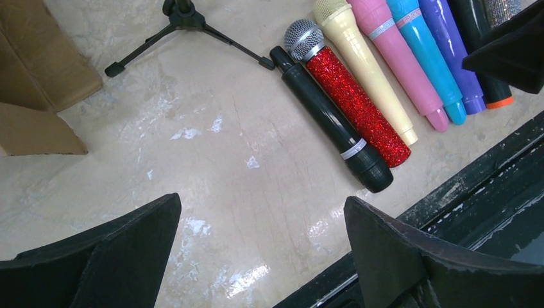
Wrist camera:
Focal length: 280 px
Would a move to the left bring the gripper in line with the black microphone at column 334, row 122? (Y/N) N
